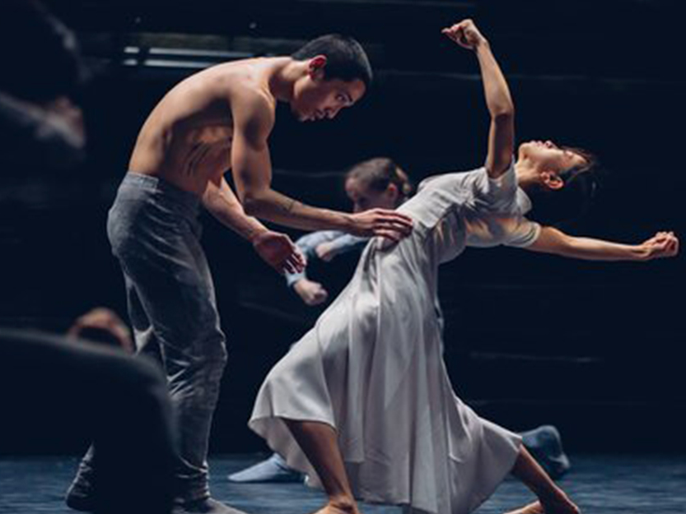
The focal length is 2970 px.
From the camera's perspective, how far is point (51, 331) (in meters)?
12.6

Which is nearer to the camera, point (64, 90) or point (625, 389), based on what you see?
point (64, 90)

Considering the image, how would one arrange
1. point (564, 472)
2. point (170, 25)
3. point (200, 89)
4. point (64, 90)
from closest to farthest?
point (64, 90)
point (200, 89)
point (564, 472)
point (170, 25)

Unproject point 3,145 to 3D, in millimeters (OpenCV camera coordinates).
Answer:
(-452, -149, 3959)

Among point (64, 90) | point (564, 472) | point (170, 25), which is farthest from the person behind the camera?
point (170, 25)

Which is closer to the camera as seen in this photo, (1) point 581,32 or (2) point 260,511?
(2) point 260,511

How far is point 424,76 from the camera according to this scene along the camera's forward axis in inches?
536

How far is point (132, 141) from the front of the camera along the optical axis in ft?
43.1

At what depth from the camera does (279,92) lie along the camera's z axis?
26.1 ft

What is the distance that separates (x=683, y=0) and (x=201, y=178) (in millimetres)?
6221

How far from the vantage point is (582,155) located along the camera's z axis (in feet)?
28.1

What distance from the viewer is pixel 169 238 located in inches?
314

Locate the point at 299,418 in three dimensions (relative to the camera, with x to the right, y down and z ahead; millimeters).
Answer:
(-115, 424, 7800)

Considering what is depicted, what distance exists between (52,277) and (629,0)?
3.01m

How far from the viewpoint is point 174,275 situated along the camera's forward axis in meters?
7.92

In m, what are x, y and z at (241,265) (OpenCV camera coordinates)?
(-0.46, 0.04, 13.42)

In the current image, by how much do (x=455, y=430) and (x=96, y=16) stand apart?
17.5 ft

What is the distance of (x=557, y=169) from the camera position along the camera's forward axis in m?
8.56

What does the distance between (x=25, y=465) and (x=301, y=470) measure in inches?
143

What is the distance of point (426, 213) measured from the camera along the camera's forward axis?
8.28 meters

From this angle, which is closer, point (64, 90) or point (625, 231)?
point (64, 90)

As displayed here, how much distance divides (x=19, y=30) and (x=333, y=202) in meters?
9.37

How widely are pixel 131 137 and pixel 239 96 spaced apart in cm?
550
